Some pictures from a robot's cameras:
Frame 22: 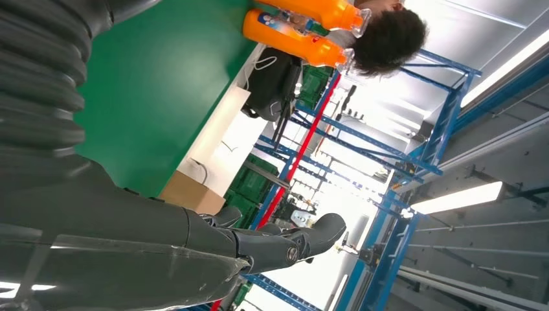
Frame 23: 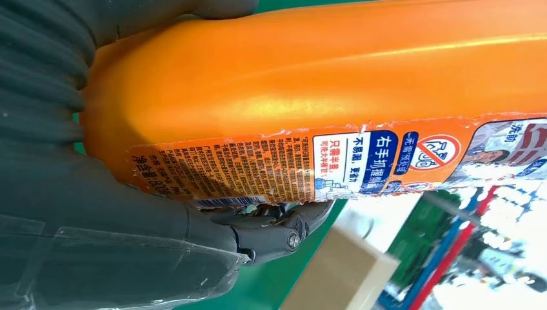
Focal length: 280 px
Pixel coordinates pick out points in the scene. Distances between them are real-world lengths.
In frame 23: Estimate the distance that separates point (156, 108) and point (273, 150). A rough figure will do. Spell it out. Five centimetres
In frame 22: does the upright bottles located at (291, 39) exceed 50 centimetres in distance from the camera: Yes
